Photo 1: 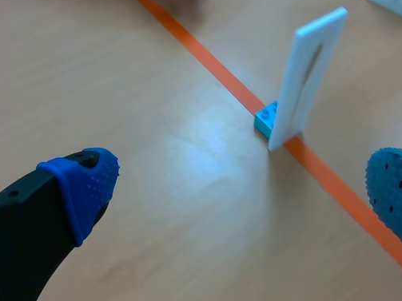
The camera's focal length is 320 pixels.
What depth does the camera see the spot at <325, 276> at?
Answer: 26.1 cm from the camera.
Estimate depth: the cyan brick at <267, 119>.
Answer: Around 31.9 cm.
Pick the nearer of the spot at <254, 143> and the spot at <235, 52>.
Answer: The closer one is the spot at <254, 143>.
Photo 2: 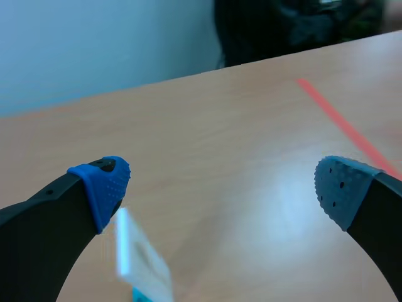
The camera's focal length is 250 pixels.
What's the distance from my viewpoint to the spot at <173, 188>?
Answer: About 34.9 cm.
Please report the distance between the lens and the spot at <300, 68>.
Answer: Somewhere near 51.2 cm.
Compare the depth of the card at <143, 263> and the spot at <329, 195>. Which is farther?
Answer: The card at <143, 263> lies farther out.
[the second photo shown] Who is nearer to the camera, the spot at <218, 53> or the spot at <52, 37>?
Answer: That's the spot at <52, 37>.
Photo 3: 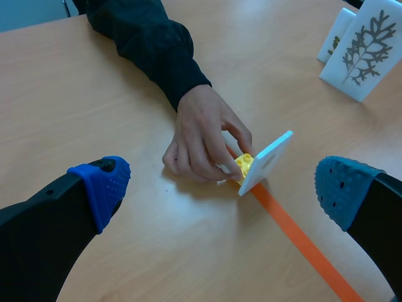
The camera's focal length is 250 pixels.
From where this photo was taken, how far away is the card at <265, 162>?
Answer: It's about 27.0 cm away.
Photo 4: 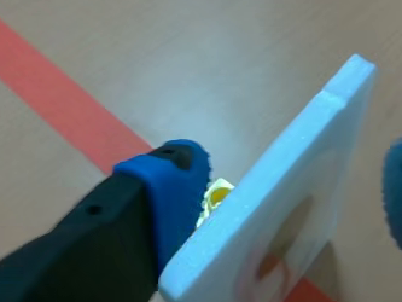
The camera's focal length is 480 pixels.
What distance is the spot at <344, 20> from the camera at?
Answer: It's about 21.0 cm away.
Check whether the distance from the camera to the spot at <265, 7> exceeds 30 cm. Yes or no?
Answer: no
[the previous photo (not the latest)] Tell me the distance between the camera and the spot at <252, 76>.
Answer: Roughly 44.1 cm.
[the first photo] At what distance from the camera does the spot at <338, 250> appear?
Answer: Close to 27.1 cm.
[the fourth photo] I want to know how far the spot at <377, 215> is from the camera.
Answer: Roughly 16.0 cm from the viewpoint.
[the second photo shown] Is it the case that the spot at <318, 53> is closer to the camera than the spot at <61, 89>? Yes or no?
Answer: yes
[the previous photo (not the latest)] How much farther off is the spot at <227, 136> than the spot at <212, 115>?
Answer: The spot at <227, 136> is 7.0 cm farther back.
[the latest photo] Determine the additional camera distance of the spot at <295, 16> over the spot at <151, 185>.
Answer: 10.4 cm farther.
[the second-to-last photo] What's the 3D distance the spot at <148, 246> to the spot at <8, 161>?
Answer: It comes to 21.4 cm.
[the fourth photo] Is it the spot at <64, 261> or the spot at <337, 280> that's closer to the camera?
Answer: The spot at <64, 261> is the nearer one.
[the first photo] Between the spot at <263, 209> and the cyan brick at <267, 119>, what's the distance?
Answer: Roughly 9.2 cm.
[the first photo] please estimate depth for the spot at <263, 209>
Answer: The camera is 29.1 cm from the spot at <263, 209>.
